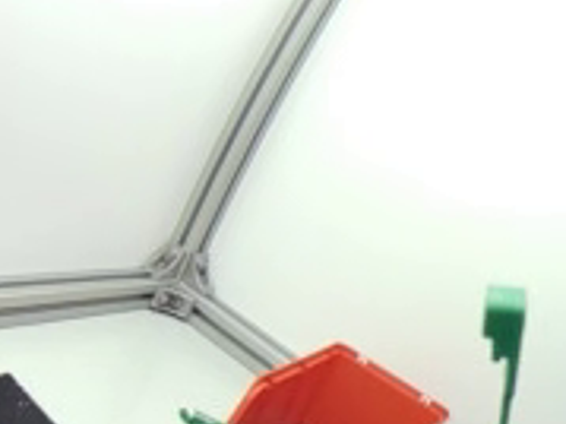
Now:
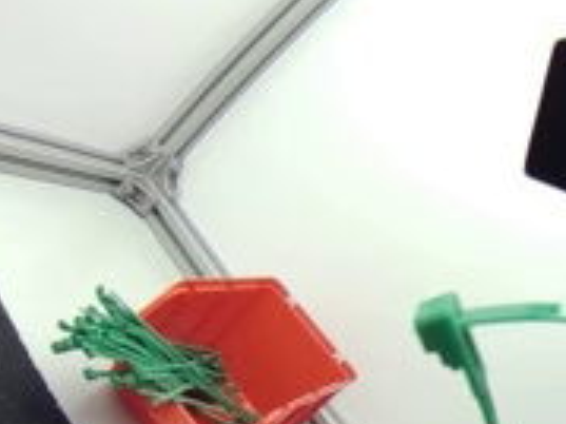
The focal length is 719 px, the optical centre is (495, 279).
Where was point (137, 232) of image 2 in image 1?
[186, 338]
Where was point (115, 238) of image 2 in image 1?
[167, 352]
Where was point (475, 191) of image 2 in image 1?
[507, 198]
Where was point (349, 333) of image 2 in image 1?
[430, 374]
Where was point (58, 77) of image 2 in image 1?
[63, 212]
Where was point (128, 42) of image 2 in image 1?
[120, 156]
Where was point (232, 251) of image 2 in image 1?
[287, 328]
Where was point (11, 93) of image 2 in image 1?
[21, 242]
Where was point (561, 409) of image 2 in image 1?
out of view
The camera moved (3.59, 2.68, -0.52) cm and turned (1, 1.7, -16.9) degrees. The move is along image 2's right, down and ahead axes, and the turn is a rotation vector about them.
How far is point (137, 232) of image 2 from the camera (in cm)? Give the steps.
In image 1: (186, 338)
Lens distortion: too large to triangulate
Depth ≈ 81.6 cm
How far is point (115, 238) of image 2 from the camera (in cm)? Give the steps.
In image 1: (167, 352)
Lens distortion: too large to triangulate
Depth ≈ 76.1 cm
